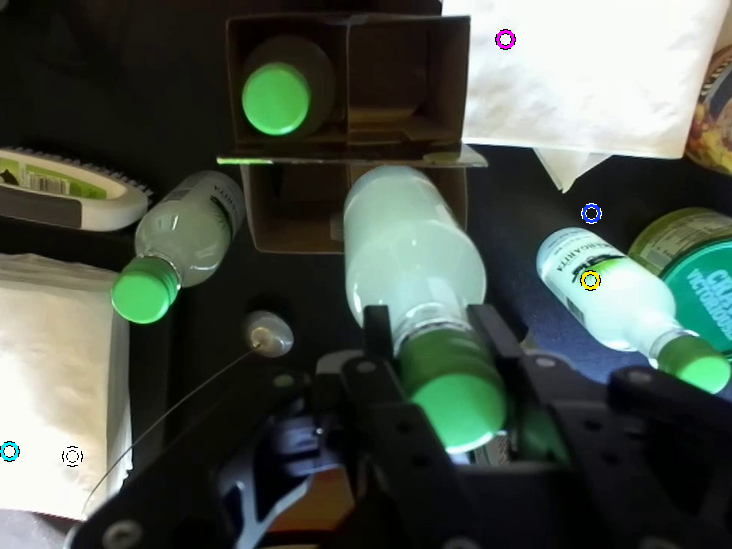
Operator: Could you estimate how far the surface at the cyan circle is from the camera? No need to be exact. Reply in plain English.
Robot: I'd say 35cm.
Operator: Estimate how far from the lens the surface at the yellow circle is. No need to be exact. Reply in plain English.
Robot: The surface at the yellow circle sits about 34cm away.
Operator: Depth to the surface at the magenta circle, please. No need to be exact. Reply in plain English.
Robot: Around 36cm.
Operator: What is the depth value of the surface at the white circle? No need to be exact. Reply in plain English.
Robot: The surface at the white circle sits about 36cm away.
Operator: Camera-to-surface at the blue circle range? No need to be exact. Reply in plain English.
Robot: 41cm, roughly.
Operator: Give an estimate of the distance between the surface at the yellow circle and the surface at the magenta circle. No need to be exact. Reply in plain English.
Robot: I'd say 16cm.
